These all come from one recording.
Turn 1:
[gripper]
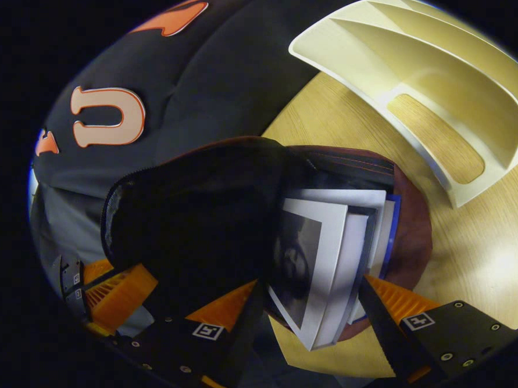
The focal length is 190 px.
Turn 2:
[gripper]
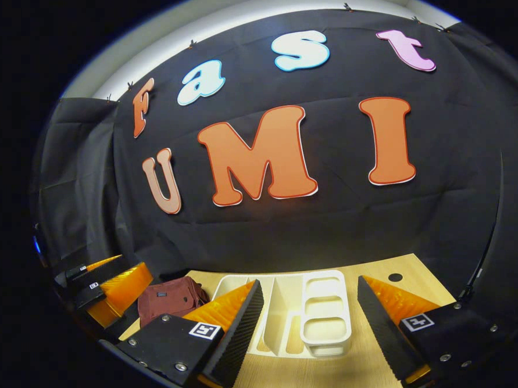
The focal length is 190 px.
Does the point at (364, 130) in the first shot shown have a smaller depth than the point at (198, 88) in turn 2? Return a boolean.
True
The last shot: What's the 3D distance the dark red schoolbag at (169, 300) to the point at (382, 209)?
81.5 cm
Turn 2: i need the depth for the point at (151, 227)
83.1 cm
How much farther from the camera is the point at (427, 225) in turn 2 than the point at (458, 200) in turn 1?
33.9 cm
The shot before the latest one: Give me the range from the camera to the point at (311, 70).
37.1 cm
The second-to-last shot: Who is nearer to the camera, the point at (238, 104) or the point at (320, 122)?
The point at (320, 122)
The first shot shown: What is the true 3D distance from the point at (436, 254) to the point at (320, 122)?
34.0 cm
